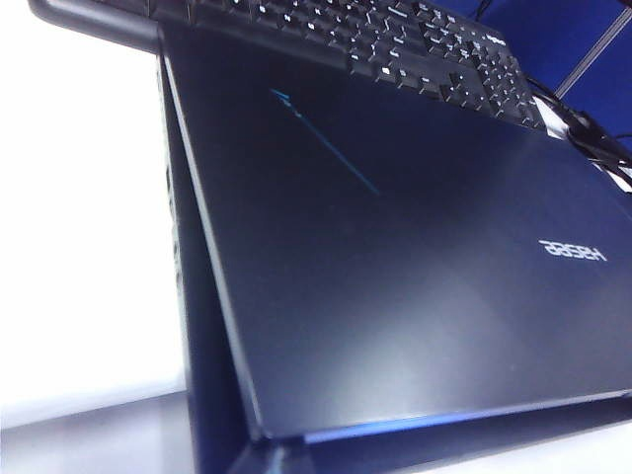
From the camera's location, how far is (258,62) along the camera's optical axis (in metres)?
0.270

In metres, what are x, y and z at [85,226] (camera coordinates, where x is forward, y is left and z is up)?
(0.162, 0.086, 0.004)

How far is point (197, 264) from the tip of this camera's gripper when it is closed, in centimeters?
7.0

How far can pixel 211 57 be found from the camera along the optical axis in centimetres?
24.8

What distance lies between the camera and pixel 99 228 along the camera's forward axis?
16.4 centimetres

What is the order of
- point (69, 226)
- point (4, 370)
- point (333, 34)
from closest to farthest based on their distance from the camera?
point (4, 370), point (69, 226), point (333, 34)

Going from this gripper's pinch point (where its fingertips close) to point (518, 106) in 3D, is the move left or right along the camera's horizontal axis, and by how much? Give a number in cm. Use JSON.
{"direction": "right", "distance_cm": 20.1}

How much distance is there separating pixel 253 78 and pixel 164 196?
102mm

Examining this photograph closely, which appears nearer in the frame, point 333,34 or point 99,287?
point 99,287

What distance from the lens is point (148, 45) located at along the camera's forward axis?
254mm

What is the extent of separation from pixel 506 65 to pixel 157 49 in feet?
1.213

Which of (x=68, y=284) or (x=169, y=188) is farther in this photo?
(x=169, y=188)

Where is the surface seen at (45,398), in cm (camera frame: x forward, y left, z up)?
(12.1, 7.5, -4.3)

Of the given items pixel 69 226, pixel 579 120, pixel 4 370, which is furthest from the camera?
pixel 579 120

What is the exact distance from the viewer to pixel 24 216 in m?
0.154

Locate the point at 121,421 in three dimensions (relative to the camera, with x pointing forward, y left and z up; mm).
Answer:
(126, 56, -51)

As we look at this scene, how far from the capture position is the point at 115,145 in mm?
196

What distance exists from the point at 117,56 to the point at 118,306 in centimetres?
15.8

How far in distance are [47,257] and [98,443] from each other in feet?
0.209

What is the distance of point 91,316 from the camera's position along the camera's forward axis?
0.140 metres

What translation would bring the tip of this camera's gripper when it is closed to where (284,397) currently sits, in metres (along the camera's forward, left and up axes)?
(0.009, 0.000, 0.001)

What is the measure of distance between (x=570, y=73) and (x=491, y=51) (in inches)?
16.10

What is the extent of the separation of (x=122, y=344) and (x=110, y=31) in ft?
0.620

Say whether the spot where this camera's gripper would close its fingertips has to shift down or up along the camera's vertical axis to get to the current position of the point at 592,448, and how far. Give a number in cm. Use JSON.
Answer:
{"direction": "down", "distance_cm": 5.4}

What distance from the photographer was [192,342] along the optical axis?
5.29 inches

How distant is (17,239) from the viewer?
14.7 cm
